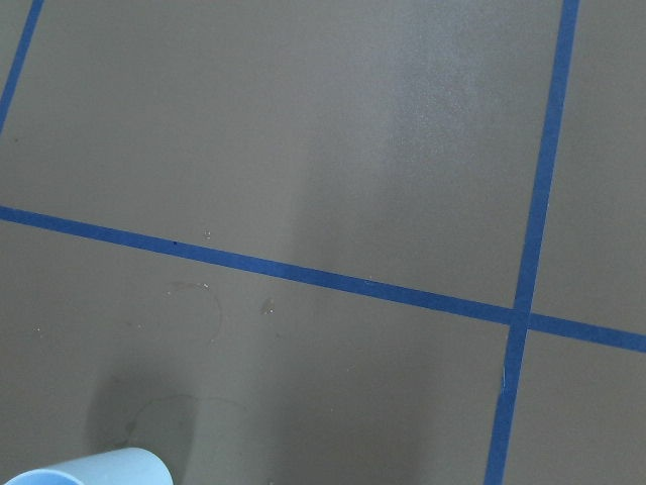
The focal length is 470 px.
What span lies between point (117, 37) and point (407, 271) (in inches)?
10.94

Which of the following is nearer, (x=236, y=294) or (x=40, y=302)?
(x=236, y=294)

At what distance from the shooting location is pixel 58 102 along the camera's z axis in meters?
0.352

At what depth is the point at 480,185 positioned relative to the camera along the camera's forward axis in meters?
0.294

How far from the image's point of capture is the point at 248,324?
0.998 ft

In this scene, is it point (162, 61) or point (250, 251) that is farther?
point (162, 61)

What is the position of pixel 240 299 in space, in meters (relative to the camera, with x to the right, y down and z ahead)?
(-0.054, 0.039, 0.308)

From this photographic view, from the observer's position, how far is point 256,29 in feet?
1.100

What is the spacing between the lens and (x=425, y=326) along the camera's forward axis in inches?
11.30

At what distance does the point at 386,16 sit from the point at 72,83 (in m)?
0.239

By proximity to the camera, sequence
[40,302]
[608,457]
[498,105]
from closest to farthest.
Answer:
[608,457], [498,105], [40,302]

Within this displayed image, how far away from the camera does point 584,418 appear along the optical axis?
266mm

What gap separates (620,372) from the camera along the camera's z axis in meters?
0.267

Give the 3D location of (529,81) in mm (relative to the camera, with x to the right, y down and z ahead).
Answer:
(133, -103, 299)

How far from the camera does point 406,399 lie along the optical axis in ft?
0.927

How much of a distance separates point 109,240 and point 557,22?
1.102ft

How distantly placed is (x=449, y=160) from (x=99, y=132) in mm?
252

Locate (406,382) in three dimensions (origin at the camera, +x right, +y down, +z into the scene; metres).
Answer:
(0.051, 0.086, 0.284)

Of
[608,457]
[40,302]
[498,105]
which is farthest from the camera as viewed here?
[40,302]

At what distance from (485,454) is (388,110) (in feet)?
0.725

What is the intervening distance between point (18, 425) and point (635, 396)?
0.393m

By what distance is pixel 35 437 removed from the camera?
1.036ft

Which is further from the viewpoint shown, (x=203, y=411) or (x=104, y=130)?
(x=104, y=130)
